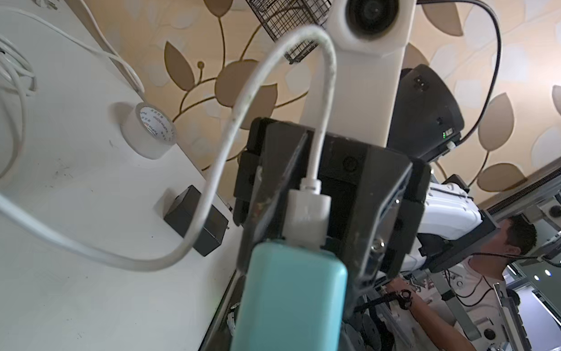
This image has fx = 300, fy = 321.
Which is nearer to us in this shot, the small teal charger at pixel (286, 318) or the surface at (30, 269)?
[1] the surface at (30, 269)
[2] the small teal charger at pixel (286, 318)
2
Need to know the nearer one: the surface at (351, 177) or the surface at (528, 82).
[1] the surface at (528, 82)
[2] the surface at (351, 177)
2
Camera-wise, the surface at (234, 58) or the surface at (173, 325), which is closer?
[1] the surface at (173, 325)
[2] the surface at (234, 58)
1
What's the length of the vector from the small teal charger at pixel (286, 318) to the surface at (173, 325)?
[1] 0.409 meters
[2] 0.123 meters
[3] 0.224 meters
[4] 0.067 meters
1
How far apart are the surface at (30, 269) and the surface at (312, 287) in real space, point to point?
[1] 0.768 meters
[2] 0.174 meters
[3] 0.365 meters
3
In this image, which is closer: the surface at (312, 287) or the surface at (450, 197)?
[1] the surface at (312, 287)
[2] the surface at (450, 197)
1
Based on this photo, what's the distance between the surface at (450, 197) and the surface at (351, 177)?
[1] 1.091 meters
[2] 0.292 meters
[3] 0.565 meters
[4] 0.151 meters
2
